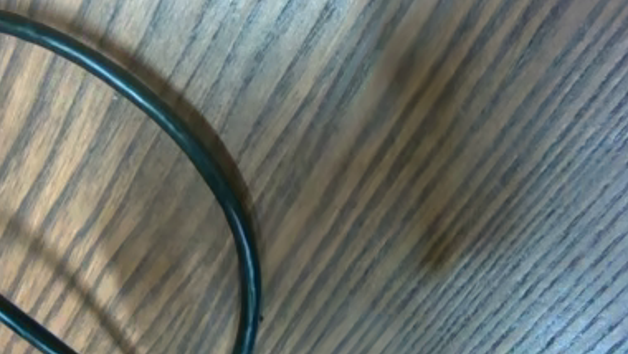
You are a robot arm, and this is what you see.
**Question:** What is the Euclidean distance between the spot at <445, 73> and the spot at <296, 98> (mm)? Number only.
**Answer:** 31

**Question:** How far does the camera sit from the spot at <116, 105> (mm)? Number only.
**Answer:** 124

**Question:** By what amount is the spot at <123, 257> deeper than the spot at <445, 73> (mm)? Number only.
**Answer:** 24

